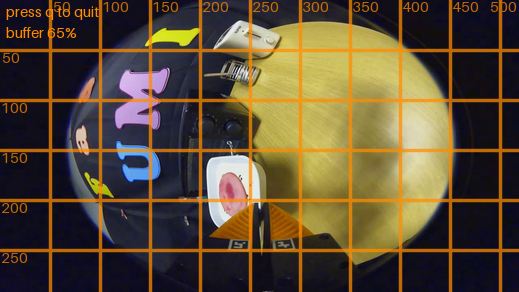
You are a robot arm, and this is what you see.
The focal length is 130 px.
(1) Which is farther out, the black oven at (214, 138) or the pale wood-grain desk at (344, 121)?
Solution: The black oven
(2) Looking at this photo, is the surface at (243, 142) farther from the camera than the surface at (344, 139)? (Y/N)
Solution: Y
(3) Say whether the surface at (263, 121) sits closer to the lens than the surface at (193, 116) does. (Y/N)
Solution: N
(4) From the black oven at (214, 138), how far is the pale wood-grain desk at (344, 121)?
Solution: Around 26.2 cm
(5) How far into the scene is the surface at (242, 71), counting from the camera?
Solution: Around 33.4 cm
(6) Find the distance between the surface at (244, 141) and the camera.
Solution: Around 32.7 cm
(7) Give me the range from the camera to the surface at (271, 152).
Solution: Around 31.3 cm
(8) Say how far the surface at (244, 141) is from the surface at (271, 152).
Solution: Around 7.3 cm
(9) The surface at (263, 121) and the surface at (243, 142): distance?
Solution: Around 8.0 cm
